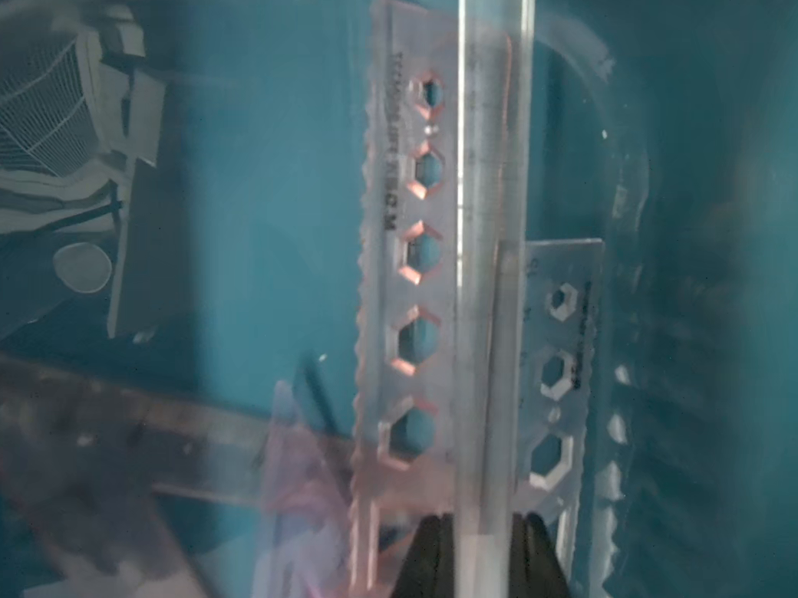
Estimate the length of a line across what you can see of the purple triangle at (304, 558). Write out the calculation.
Real size: about 1.8 cm
Edge pixels: (256, 554), (347, 563)
Size in the image = sqrt((347 - 256)^2 + (563 - 554)^2) = 91 px
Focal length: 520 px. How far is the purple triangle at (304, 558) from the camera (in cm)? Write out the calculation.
Distance from the camera = focal length * real size / size in the image = 520 * 1.8 / 91 = 10.3 cm
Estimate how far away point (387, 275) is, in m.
0.10
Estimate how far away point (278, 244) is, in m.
0.09
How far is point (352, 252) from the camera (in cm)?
9.7
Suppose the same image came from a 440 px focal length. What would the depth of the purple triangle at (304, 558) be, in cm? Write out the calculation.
Distance from the camera = focal length * real size / size in the image = 440 * 1.8 / 91 = 8.7 cm
